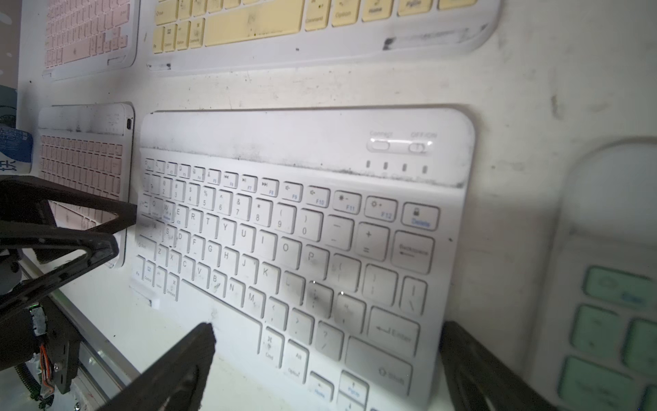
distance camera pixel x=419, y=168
10.5 centimeters

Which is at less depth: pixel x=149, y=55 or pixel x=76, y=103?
pixel x=149, y=55

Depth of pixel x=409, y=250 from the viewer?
10.9 centimeters

